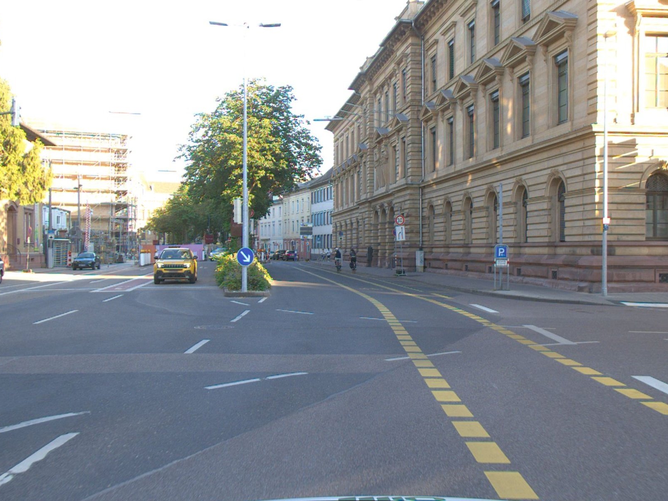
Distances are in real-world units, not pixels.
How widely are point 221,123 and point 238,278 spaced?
12172 mm

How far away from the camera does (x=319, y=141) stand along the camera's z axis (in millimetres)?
34268

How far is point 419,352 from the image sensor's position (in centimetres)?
1037

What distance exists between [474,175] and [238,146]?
13.0 m

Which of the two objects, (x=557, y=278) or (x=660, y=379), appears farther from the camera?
(x=557, y=278)

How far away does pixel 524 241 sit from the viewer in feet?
103

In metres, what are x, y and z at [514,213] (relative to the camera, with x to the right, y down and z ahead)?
(8.47, -1.66, 31.32)

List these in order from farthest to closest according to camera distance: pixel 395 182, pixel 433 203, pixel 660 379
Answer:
pixel 395 182, pixel 433 203, pixel 660 379

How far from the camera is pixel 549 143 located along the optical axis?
2719 centimetres

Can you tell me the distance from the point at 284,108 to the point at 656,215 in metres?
18.7

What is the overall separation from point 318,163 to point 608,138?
15.8 metres

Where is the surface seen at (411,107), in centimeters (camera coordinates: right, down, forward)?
(531, -931, 4602)

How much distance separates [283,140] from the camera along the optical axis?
3698 cm

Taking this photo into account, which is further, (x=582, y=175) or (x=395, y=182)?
(x=395, y=182)

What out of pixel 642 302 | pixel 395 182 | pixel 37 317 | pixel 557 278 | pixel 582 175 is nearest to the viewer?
pixel 37 317

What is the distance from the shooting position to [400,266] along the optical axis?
158ft

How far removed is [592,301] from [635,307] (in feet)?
6.70

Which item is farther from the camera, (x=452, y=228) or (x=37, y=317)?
(x=452, y=228)

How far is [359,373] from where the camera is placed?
865 centimetres

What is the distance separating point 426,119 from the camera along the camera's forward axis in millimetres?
44209

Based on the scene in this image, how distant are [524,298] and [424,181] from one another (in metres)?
23.0

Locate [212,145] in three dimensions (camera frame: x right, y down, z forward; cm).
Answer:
(-634, -520, 3542)

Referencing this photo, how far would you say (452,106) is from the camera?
39.6m
